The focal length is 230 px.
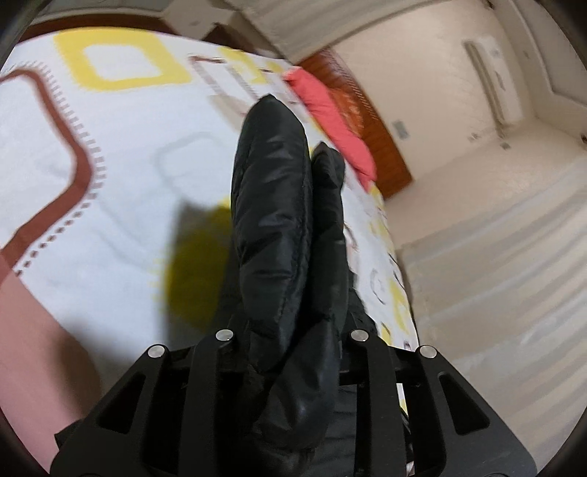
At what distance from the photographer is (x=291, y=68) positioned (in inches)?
48.37

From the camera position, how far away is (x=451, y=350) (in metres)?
0.732

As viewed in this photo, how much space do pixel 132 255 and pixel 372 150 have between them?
1.928 meters

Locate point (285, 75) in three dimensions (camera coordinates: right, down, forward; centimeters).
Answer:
(-4.7, -94.6, 107.8)

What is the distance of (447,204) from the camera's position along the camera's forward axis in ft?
4.552

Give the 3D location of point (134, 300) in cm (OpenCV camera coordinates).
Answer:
(-12.6, 4.9, 14.4)

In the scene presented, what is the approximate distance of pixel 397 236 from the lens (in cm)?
155.2

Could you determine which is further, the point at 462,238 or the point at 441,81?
the point at 441,81

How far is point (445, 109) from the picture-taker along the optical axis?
141.2cm

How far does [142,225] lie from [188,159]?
11.9 centimetres

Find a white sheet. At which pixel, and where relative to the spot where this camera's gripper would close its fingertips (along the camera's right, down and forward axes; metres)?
(109, 165), offset (-0.178, -0.105, 0.029)

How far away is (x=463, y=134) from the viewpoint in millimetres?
1495

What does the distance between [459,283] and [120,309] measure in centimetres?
127.1

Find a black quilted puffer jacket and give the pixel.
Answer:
(271,205)

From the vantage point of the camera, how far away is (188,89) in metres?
0.309

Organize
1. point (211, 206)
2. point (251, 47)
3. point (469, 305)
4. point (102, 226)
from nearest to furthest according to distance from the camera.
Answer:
point (102, 226) → point (211, 206) → point (469, 305) → point (251, 47)

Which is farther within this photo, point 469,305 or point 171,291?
point 469,305

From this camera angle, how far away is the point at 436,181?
1.647m
